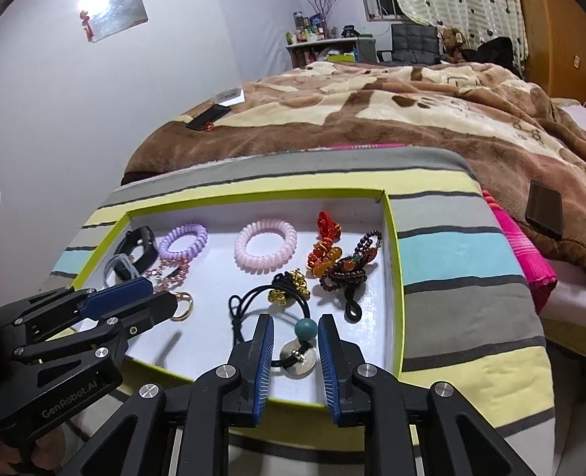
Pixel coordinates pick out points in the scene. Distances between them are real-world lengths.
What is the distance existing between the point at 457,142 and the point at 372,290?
43.7 cm

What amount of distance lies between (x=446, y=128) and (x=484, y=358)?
0.55 meters

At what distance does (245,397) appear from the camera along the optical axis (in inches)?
2.60

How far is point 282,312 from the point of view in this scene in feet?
0.52

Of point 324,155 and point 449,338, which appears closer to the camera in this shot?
point 449,338

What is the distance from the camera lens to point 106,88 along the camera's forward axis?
970 millimetres

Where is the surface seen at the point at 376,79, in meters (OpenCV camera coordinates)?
(0.318, -0.623, 0.813)

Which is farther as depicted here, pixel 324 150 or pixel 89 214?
pixel 89 214

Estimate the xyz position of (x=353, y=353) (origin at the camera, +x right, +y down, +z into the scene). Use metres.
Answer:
(0.023, 0.043, 0.086)

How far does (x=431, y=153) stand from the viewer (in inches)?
10.36

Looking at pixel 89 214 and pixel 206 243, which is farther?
pixel 89 214

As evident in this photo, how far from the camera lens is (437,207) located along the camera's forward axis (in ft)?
0.65

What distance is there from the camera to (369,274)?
0.17 meters

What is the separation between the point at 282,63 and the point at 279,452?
2.62 metres

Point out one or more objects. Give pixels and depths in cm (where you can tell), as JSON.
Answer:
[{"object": "teal bead", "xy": [306, 328], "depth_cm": 13.2}, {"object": "silver disc", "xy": [297, 359], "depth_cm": 12.8}, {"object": "gold ring", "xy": [182, 305]}]

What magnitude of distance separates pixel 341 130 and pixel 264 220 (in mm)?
388

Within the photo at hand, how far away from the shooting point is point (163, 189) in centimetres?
34.0

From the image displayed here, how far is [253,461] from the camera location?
0.305 ft
